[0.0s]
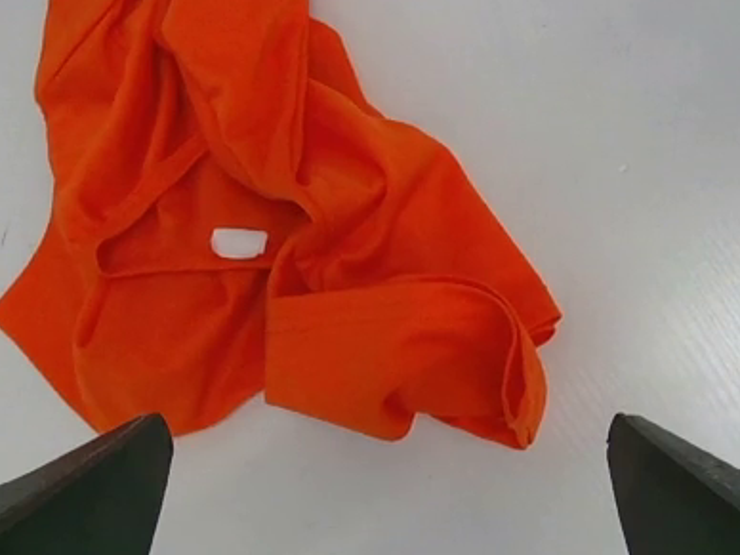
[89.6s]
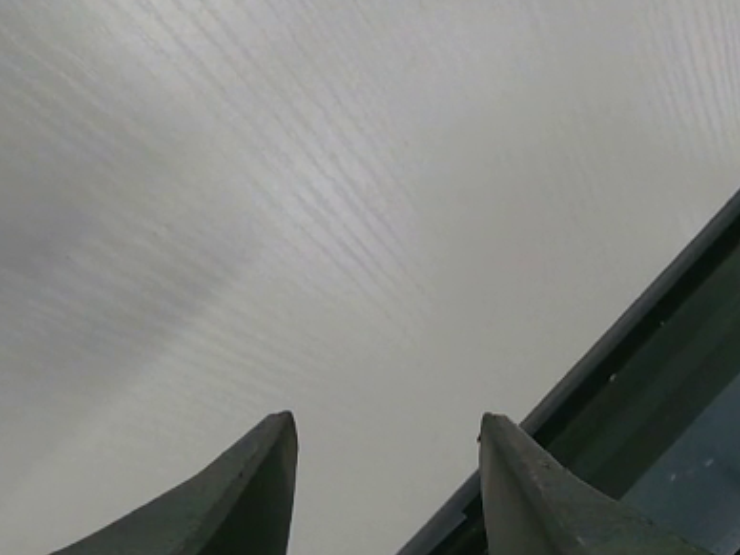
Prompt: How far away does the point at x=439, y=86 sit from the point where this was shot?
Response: ~8.3 inches

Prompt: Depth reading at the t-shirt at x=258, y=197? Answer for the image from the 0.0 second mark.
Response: ~15.6 inches

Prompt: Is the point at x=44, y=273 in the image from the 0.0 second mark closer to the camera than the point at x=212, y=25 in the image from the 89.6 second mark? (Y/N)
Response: N

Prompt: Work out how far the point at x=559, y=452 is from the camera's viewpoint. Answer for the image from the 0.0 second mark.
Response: ~13.6 inches

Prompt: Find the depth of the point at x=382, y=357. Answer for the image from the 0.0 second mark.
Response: ~12.7 inches

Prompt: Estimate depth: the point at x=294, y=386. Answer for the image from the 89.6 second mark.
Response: ~9.5 inches

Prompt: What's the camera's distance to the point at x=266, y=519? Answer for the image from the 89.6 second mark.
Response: ~4.6 inches

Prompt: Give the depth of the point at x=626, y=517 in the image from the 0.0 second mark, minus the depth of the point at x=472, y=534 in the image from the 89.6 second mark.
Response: -9.5 inches

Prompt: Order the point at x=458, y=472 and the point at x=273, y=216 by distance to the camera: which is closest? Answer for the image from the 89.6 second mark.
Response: the point at x=273, y=216

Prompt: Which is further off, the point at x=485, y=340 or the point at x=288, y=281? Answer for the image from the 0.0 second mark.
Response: the point at x=288, y=281

